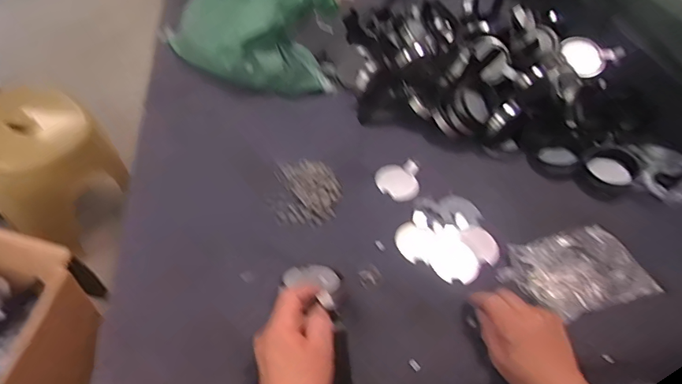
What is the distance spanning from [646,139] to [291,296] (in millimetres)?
609

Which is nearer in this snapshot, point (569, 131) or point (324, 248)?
point (324, 248)

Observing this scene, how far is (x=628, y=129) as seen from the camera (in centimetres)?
75.4

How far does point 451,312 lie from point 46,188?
882 mm

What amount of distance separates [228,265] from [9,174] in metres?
0.700

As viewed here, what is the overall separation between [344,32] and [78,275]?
56.9cm

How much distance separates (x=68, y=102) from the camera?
3.321ft

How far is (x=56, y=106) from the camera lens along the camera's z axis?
1001mm

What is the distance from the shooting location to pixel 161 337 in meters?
0.462

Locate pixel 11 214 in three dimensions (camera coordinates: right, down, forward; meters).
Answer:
(-0.671, 0.047, 0.968)

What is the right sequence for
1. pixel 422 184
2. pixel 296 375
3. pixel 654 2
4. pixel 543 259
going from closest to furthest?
pixel 296 375
pixel 543 259
pixel 422 184
pixel 654 2

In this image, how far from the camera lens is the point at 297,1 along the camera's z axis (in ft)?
2.234

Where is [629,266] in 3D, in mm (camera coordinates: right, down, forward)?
(348, 90, 573)

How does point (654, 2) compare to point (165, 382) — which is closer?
point (165, 382)

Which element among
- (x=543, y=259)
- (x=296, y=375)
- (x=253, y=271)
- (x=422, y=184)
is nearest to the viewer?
(x=296, y=375)

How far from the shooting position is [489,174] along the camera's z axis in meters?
0.701

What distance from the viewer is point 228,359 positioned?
1.524 feet

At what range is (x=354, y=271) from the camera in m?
0.545

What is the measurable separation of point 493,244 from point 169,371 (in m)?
0.393

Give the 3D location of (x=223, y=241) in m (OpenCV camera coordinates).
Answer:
(-0.133, 0.056, 0.539)

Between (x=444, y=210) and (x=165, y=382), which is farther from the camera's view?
(x=444, y=210)

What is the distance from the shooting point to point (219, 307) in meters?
0.485

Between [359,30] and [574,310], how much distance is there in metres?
0.543
